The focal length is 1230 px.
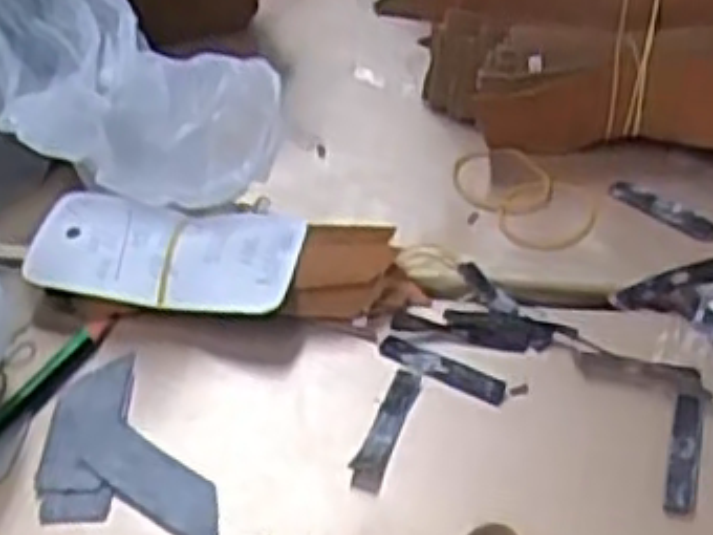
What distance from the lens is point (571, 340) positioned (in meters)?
0.474

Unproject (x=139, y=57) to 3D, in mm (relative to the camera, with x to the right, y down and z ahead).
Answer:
(-84, -81, 502)

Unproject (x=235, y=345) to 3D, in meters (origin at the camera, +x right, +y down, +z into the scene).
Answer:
(-0.046, 0.030, 0.477)

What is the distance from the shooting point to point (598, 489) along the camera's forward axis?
41.8cm

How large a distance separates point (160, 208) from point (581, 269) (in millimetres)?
171

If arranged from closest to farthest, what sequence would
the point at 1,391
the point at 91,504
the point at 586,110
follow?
1. the point at 91,504
2. the point at 1,391
3. the point at 586,110

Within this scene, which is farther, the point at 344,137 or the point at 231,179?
the point at 344,137

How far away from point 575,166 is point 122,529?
26.7cm

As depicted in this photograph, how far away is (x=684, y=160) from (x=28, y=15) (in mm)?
287

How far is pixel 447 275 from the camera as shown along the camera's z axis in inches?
19.88

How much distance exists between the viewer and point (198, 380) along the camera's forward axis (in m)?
0.467

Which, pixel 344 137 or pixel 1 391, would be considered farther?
pixel 344 137

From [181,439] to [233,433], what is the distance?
0.018 meters

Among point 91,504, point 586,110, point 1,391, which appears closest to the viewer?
point 91,504

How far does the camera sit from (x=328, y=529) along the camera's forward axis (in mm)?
409

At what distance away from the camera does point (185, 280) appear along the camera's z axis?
0.479 m

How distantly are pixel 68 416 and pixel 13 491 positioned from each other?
0.114 ft

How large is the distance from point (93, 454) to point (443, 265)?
0.160 metres

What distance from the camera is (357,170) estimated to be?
0.562 meters

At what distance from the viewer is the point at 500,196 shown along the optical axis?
0.541 meters

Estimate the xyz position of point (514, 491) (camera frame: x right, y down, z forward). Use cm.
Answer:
(5.4, 7.7, 41.6)

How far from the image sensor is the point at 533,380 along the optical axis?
458 mm
